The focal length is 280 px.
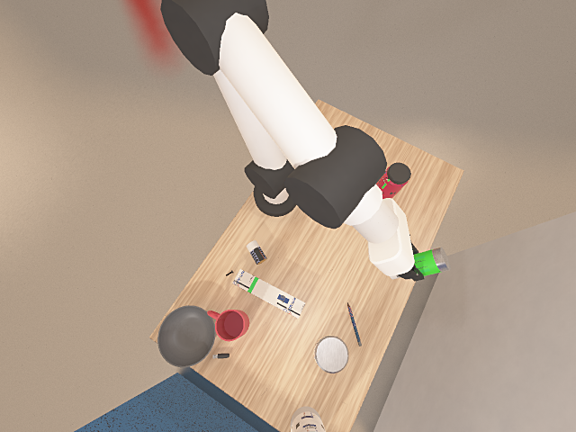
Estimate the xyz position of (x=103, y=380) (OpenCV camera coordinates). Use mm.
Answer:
(-829, 740, 1249)

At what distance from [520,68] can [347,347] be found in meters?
2.315

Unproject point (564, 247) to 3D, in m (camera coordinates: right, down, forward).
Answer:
(0.783, 0.090, 0.785)

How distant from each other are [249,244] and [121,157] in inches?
50.83

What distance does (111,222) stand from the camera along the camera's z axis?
149.2cm

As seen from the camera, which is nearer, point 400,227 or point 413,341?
point 400,227

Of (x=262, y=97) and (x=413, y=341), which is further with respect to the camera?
(x=413, y=341)

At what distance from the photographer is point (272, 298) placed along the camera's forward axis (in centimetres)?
71.9

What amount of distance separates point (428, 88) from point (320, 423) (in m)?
1.988

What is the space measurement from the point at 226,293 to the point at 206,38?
60.0 centimetres

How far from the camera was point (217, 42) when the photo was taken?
372 mm

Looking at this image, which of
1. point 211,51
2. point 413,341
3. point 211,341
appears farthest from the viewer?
point 413,341

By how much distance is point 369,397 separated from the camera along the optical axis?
124.8 cm

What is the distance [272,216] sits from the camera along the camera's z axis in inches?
32.69

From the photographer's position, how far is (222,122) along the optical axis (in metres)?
1.718

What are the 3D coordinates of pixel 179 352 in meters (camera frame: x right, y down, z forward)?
(-0.274, 0.345, 0.701)

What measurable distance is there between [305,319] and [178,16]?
684 mm

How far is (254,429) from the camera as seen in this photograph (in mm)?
1189

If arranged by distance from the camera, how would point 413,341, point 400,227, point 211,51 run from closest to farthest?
point 211,51 < point 400,227 < point 413,341

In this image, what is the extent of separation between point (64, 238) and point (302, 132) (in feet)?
5.357

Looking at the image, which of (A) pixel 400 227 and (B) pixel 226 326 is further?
(B) pixel 226 326

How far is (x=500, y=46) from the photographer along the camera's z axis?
197.8cm

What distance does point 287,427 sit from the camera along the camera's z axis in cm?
66.0
